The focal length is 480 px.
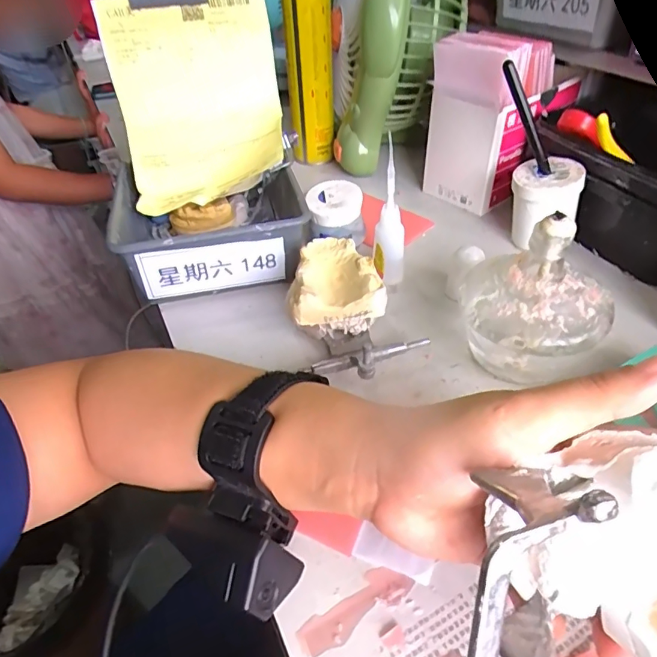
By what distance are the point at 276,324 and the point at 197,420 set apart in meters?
0.152

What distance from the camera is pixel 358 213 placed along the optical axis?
0.449 m

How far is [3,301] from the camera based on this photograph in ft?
2.453

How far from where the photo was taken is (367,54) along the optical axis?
0.501 metres

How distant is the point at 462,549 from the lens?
0.666 ft

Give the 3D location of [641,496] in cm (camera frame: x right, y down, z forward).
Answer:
(9.7, 5.2, 14.9)

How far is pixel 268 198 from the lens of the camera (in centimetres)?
49.0

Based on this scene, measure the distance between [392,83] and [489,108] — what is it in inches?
5.02

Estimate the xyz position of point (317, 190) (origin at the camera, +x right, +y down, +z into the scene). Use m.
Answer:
(-0.010, -0.131, 0.460)

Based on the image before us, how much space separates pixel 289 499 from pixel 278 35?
1.637ft

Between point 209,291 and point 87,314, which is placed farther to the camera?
point 87,314

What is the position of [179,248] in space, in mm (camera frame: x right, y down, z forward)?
(-115, -62, 372)

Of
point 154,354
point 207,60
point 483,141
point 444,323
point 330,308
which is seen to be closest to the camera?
point 154,354

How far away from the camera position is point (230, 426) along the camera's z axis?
0.735ft

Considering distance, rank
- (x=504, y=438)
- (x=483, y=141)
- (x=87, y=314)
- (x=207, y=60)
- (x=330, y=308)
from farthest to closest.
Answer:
(x=87, y=314), (x=207, y=60), (x=483, y=141), (x=330, y=308), (x=504, y=438)

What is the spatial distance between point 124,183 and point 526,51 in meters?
0.393

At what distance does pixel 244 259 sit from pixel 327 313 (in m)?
0.101

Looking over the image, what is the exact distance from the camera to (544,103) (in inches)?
20.07

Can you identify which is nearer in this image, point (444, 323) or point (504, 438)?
point (504, 438)

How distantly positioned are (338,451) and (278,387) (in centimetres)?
5.1

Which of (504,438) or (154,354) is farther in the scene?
(154,354)

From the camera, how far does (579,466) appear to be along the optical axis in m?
0.165

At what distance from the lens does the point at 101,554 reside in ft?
2.464
